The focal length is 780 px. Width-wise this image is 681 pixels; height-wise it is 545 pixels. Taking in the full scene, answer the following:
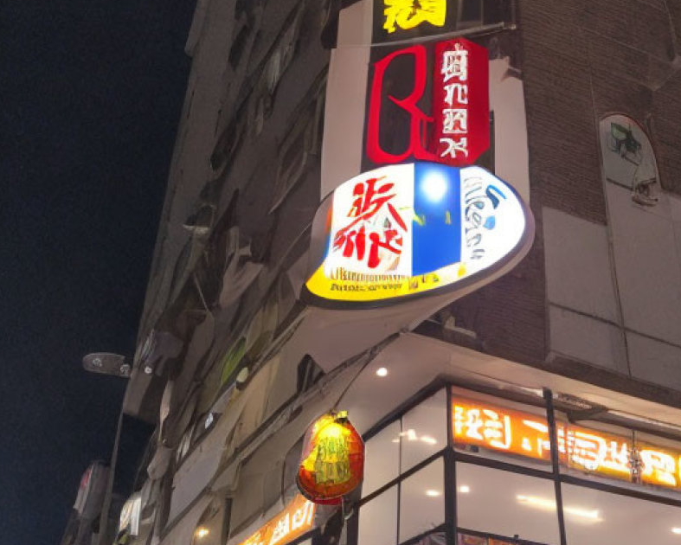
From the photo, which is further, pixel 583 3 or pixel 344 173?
pixel 583 3

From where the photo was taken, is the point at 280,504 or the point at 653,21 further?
the point at 653,21

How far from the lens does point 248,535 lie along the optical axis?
11018mm

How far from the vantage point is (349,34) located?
10.2 m

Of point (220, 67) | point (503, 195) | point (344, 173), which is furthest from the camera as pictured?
point (220, 67)

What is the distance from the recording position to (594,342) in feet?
29.4

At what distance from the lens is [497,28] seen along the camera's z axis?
9.49 m

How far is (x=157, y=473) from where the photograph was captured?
15.9m

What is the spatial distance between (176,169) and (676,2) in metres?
19.6

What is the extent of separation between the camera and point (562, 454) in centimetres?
862

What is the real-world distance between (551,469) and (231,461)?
453 cm

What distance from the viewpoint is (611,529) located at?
356 inches

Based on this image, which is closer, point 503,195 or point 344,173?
point 503,195

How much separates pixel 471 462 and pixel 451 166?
3.06 m

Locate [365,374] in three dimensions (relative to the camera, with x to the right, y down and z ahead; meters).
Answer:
(0.28, 1.13, 8.74)

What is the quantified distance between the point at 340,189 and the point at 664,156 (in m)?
5.55

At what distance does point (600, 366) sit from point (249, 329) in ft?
18.2

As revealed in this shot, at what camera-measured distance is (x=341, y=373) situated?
8735 mm

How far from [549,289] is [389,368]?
2074 mm

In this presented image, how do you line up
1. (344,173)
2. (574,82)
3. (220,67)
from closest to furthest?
(344,173) → (574,82) → (220,67)

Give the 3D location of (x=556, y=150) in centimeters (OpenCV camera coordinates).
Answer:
(281, -158, 1016)

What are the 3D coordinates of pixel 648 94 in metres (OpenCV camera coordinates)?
(4.55, -2.62, 11.54)

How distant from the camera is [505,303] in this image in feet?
28.4
